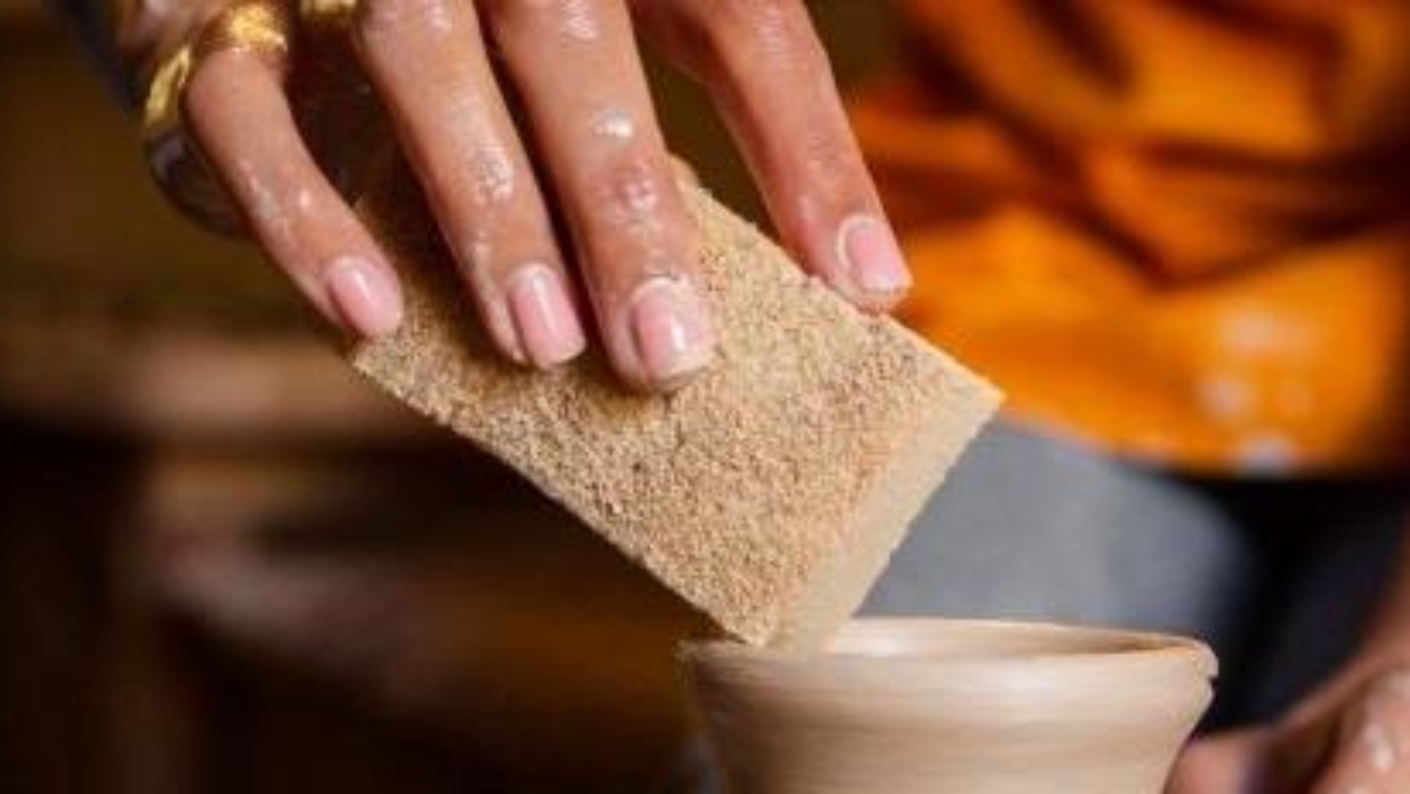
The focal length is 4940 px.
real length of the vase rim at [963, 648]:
92 millimetres
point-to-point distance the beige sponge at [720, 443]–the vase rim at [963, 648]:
63 millimetres
